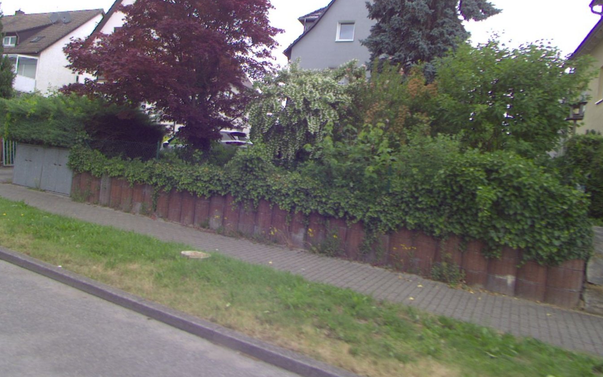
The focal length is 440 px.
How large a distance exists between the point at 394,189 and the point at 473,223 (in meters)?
1.37

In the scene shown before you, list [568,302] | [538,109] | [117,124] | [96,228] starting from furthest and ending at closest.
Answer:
[117,124], [538,109], [96,228], [568,302]

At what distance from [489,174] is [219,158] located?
8.57 metres

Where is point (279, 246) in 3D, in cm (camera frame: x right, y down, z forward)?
(-44, 109, 868)

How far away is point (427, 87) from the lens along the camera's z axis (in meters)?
11.0

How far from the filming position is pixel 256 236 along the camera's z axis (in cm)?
892

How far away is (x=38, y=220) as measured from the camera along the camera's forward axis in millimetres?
7426

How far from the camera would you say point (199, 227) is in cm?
960

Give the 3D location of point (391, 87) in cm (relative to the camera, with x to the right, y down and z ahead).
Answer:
(217, -240, 1106)

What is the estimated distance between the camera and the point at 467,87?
9.12 metres

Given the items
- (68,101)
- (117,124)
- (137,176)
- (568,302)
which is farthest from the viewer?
(117,124)

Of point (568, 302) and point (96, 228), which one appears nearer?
point (568, 302)

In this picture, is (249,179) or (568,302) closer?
(568,302)

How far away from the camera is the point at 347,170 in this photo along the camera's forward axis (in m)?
8.57

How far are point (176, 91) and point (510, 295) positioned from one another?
8.15 metres

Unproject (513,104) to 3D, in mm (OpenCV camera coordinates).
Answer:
(3969, -1529, 8738)

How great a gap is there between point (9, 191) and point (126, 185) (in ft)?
11.4

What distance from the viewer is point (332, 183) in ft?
28.5

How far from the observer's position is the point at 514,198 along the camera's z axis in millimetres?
6940

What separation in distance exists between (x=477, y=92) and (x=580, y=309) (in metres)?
4.10

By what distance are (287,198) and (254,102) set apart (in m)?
4.04

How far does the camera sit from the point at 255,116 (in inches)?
434
